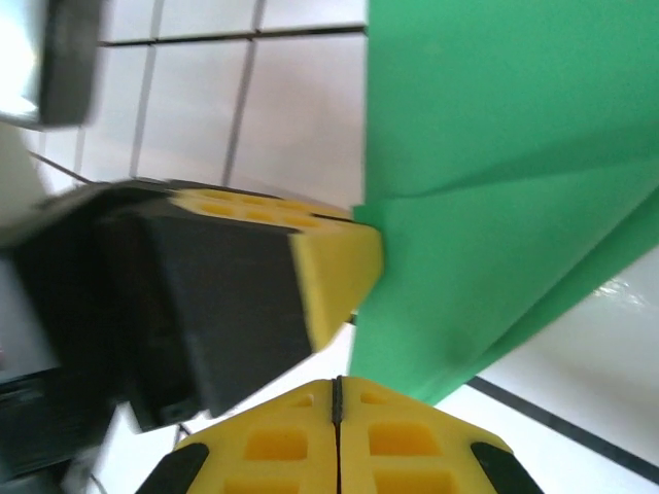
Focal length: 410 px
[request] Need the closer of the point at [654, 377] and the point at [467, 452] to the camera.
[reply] point at [467, 452]
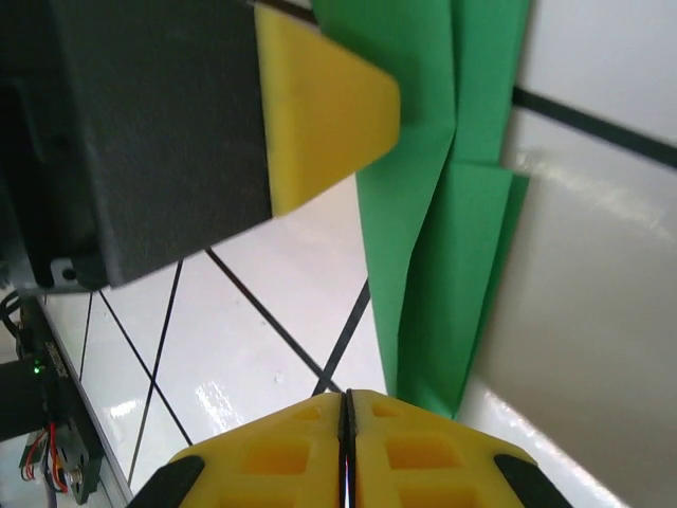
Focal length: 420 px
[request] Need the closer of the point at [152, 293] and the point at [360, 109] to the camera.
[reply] point at [360, 109]
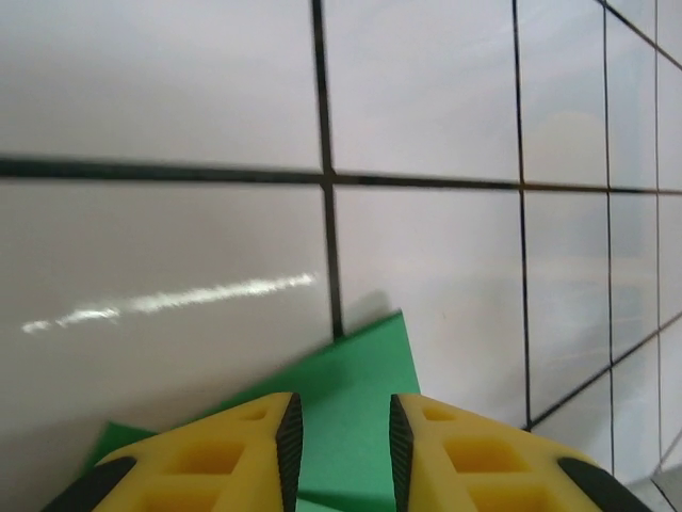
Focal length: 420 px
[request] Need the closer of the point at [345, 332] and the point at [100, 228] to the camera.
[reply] point at [100, 228]
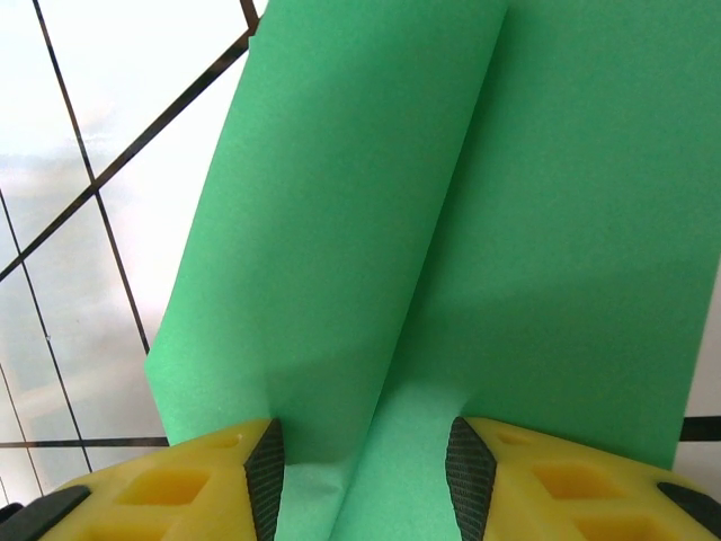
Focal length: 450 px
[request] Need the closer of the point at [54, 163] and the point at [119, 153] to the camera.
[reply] point at [119, 153]
